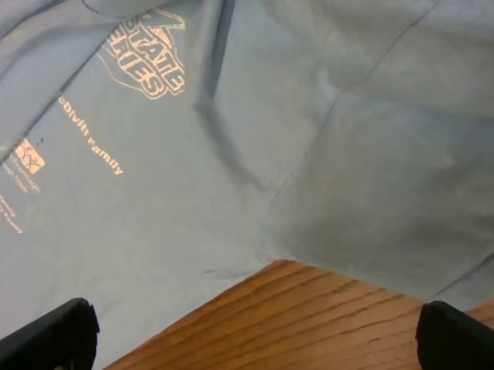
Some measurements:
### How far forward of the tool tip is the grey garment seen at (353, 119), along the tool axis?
Approx. 129 millimeters

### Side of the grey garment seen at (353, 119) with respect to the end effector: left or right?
Right

